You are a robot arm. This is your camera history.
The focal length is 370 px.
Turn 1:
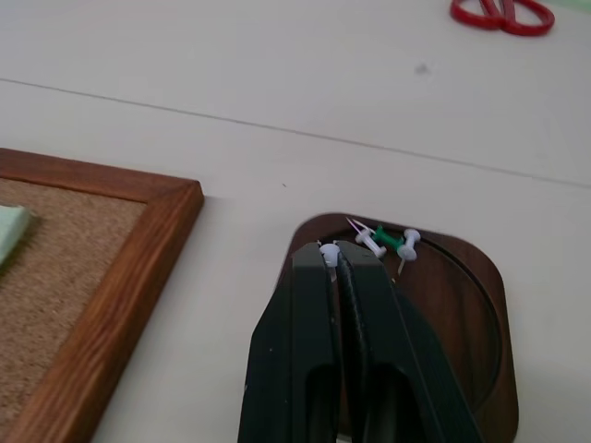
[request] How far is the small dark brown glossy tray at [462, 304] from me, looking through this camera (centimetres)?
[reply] 15.3 cm
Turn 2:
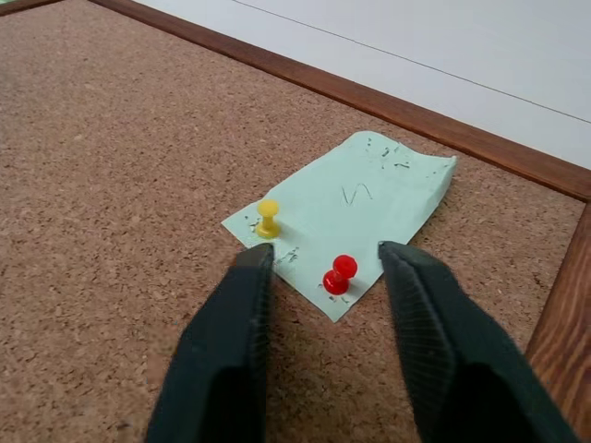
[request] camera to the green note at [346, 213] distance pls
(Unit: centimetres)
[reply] 12.3 cm
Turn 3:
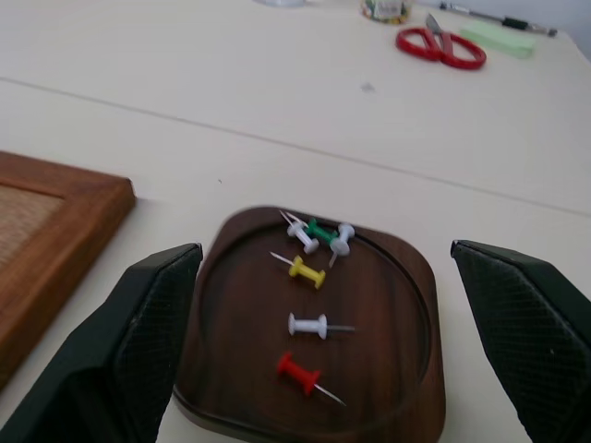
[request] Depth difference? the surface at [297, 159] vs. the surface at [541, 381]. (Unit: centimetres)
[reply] 15.3 cm
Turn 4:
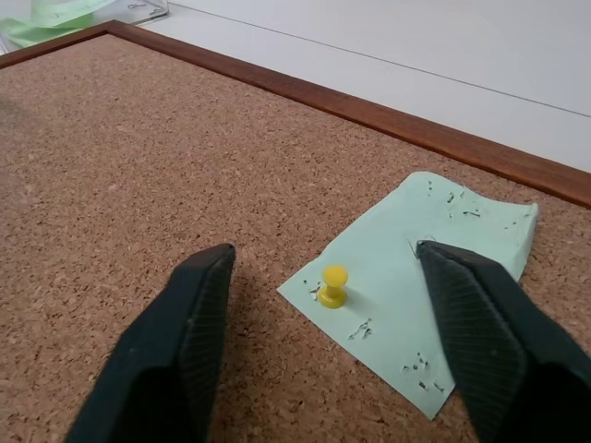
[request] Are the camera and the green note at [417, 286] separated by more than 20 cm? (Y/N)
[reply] N
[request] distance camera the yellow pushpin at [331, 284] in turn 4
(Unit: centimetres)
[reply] 9.3 cm
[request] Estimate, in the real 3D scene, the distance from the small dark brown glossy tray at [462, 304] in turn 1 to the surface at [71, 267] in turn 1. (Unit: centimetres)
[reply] 16.5 cm
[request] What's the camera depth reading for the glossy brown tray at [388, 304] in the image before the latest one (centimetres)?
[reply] 15.3 cm
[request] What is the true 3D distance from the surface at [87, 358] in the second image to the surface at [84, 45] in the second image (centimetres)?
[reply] 20.4 cm
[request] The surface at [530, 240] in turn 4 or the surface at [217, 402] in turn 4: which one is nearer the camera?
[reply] The surface at [217, 402] in turn 4
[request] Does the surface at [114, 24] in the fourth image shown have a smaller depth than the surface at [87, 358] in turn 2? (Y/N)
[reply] N
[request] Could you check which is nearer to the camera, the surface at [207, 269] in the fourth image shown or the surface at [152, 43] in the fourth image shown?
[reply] The surface at [207, 269] in the fourth image shown
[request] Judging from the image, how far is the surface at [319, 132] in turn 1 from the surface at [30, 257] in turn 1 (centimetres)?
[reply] 16.6 cm
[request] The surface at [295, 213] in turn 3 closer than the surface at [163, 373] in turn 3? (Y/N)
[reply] N
